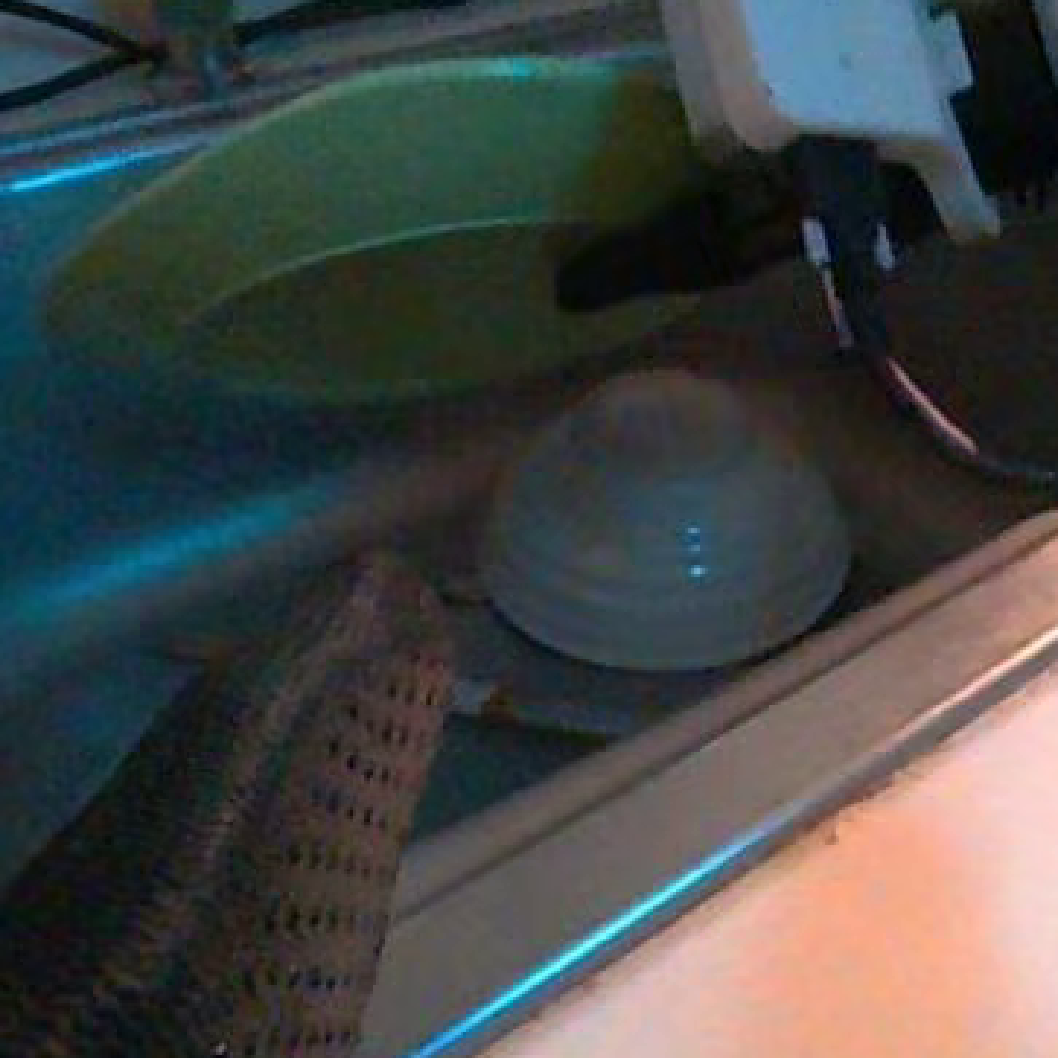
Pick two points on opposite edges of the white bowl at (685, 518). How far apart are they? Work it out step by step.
Physical size ≈ 12.2 cm
Edges: (555, 649), (771, 433)
Size in pixels = √((771 - 555)² + (649 - 433)²) = 305 px
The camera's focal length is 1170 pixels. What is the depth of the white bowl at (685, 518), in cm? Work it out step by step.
Distance = focal length · physical size / size in pixels = 1170 · 12.2 / 305 = 46.8 cm
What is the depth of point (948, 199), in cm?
25.7
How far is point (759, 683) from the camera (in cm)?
18.1
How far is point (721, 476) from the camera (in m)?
0.46
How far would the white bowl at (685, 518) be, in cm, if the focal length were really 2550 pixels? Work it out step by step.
Distance = focal length · physical size / size in pixels = 2550 · 12.2 / 305 = 102.0 cm
